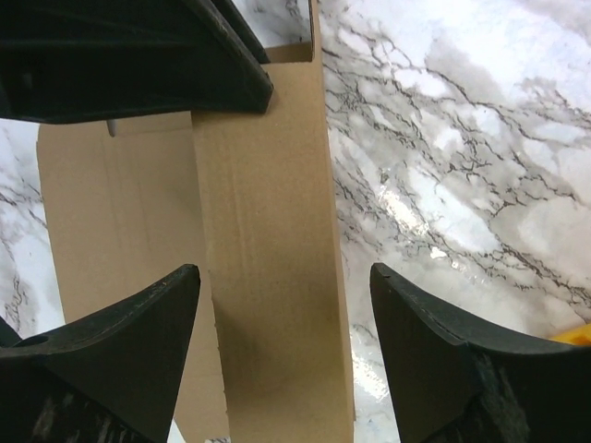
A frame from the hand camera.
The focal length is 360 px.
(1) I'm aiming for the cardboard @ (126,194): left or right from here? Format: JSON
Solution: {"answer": "left"}
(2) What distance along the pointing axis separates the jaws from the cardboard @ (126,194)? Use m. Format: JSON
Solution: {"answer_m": 0.090}
